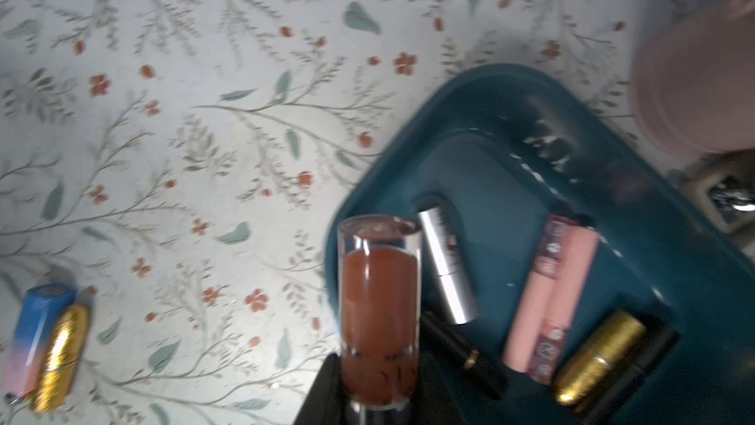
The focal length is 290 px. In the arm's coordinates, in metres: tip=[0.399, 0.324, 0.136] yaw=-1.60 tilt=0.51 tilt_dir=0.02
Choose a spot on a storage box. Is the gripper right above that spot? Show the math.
Storage box: at (722, 311)
Spot straight below the gripper: (386, 373)
Error right in the image ≈ 0.202 m
Error up in the image ≈ -0.002 m
Image right, in the arm's axes = (cos(yaw), sin(yaw)) = (cos(-1.60), sin(-1.60)) = (-0.029, -1.000)
Image up, in the arm's axes = (-sin(yaw), cos(yaw)) = (1.000, -0.029)
Move = error right × image right + error up × image up = 0.202 × (-0.029, -1.000) + (-0.002) × (1.000, -0.029) = (-0.008, -0.202) m
Goal = tip + move = (0.399, 0.324) + (-0.008, -0.202) = (0.391, 0.122) m
Length of the move = √((-0.008)² + (-0.202)²) = 0.202 m
Lined up (within 0.02 m)? 0.202 ≥ 0.02, so no
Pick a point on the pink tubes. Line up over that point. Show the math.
Pink tubes: at (555, 300)
Spot straight below the gripper: (386, 373)
Error right in the image ≈ 0.113 m
Error up in the image ≈ -0.003 m
Image right, in the arm's axes = (cos(yaw), sin(yaw)) = (cos(-1.60), sin(-1.60)) = (-0.029, -1.000)
Image up, in the arm's axes = (-sin(yaw), cos(yaw)) = (1.000, -0.029)
Move = error right × image right + error up × image up = 0.113 × (-0.029, -1.000) + (-0.003) × (1.000, -0.029) = (-0.006, -0.113) m
Goal = tip + move = (0.399, 0.324) + (-0.006, -0.113) = (0.393, 0.211) m
Length of the move = √((-0.006)² + (-0.113)²) = 0.113 m
Lined up already (within 0.02 m)? 0.113 ≥ 0.02, so no
